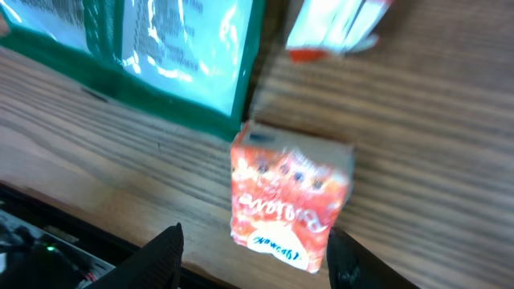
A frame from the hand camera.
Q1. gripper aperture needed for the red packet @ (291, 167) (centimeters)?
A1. 5.0 cm.

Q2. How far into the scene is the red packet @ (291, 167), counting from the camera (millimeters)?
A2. 110 mm.

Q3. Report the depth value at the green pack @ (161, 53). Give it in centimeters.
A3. 11.8 cm.

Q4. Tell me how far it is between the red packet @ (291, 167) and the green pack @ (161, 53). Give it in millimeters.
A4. 78 mm.

